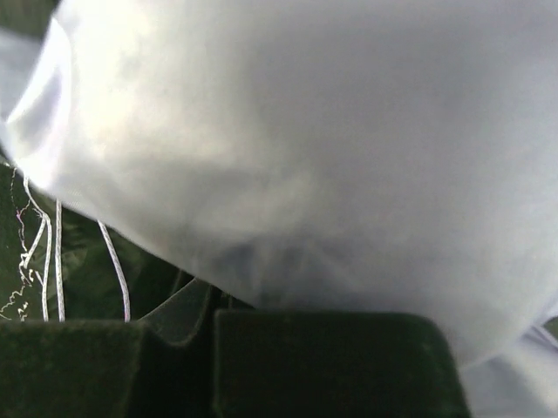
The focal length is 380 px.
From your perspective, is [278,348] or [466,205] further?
[466,205]

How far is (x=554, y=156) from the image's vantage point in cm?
10.2

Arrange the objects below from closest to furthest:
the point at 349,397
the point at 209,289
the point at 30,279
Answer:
the point at 349,397, the point at 209,289, the point at 30,279

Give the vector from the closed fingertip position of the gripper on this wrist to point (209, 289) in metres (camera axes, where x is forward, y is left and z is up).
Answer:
(-0.050, -0.003, -0.002)

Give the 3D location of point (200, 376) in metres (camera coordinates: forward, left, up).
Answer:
(0.060, 0.013, -0.027)

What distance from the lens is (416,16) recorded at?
0.332ft

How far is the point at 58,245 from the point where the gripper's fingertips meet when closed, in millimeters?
113

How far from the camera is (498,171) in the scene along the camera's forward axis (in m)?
0.103

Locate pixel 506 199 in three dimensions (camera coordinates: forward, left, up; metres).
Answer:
(0.104, -0.060, 0.002)

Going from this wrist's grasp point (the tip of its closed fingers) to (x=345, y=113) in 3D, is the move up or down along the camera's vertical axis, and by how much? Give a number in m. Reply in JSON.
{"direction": "up", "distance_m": 0.046}

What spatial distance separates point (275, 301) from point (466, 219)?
0.056m

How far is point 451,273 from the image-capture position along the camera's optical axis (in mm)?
109

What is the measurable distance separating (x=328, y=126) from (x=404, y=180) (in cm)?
2.6

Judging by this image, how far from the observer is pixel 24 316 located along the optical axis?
0.791 feet

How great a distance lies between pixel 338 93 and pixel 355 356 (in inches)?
3.55

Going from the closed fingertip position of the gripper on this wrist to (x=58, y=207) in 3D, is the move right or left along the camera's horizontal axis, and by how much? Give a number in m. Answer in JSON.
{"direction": "left", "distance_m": 0.093}

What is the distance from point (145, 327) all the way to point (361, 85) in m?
0.091

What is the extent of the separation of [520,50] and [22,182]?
21.6 cm

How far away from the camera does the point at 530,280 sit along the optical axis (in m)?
0.112

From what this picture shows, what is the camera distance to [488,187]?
4.09 inches

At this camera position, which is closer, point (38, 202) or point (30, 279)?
point (38, 202)

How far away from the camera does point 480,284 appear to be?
0.363 ft

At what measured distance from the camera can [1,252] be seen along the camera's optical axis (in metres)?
0.220

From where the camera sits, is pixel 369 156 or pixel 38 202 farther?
pixel 38 202

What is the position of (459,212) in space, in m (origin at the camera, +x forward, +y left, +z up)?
(0.106, -0.048, -0.001)

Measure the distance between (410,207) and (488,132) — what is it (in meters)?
0.027

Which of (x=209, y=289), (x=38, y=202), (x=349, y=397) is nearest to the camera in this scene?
(x=349, y=397)
